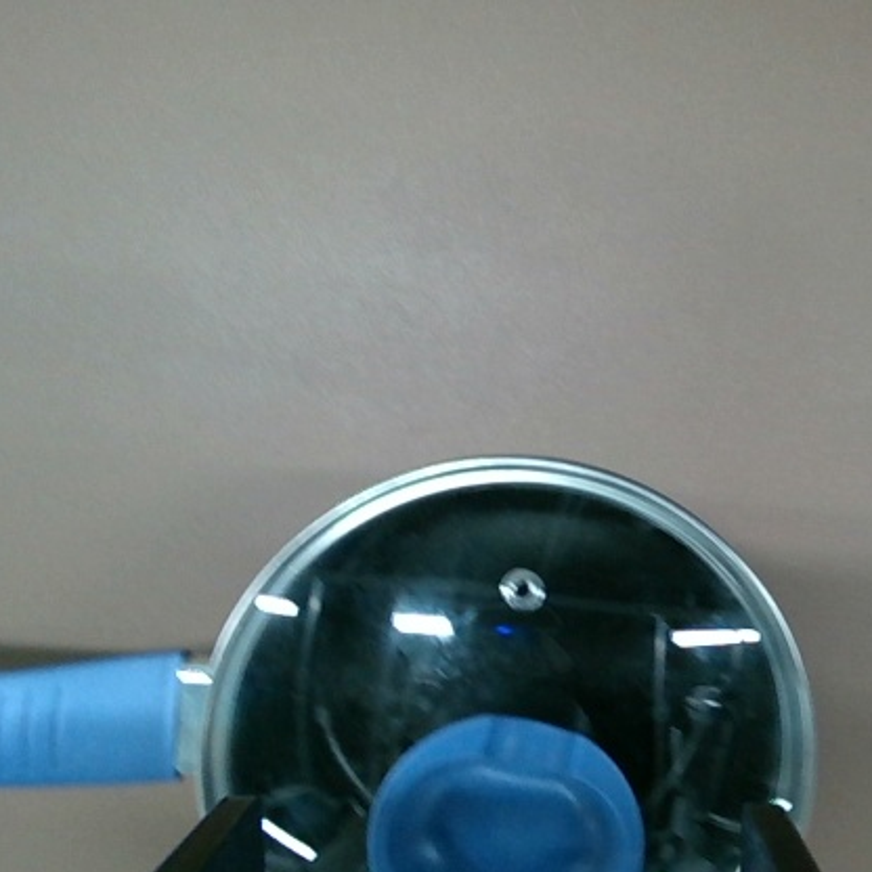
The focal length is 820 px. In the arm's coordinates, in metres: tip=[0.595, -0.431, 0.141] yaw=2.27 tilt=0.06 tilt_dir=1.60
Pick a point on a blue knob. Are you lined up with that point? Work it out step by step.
Blue knob: at (502, 841)
Spot straight below the gripper: (505, 787)
Error right in the picture ≈ 0.000 m
Error up in the picture ≈ -0.013 m
Picture right, in the arm's axes = (cos(yaw), sin(yaw)) = (cos(2.27), sin(2.27)) = (-0.644, 0.765)
Picture up, in the arm's axes = (-sin(yaw), cos(yaw)) = (-0.765, -0.644)
Move = error right * picture right + error up * picture up = 0.000 * (-0.644, 0.765) + (-0.013) * (-0.765, -0.644) = (0.010, 0.008) m
Goal = tip + move = (0.595, -0.431) + (0.010, 0.008) = (0.605, -0.423) m
Length of the move = sqrt(0.010^2 + 0.008^2) = 0.013 m
Lined up (within 0.02 m)? 0.013 < 0.02, so yes
